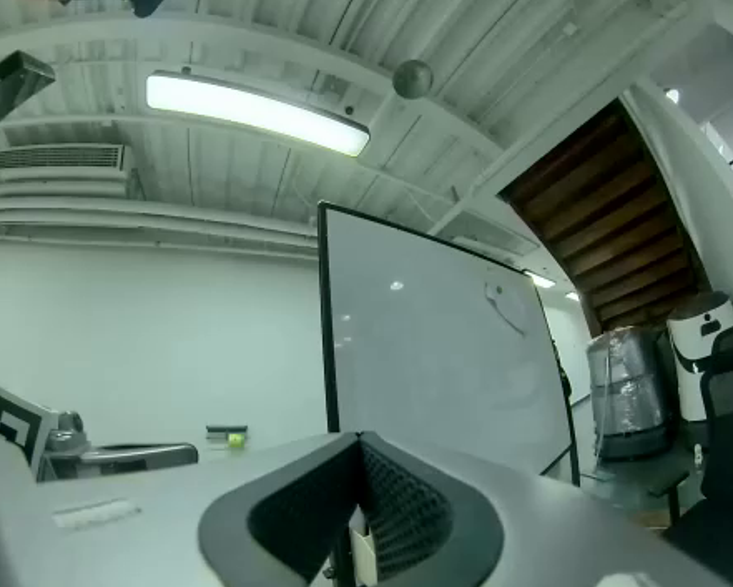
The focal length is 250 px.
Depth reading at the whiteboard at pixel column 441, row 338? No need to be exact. By my estimate, the whiteboard at pixel column 441, row 338 is 2 ft from the camera.
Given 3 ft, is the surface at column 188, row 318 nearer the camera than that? No.
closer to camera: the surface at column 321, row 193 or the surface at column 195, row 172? Between the surface at column 321, row 193 and the surface at column 195, row 172, the lens is nearest to the surface at column 195, row 172.
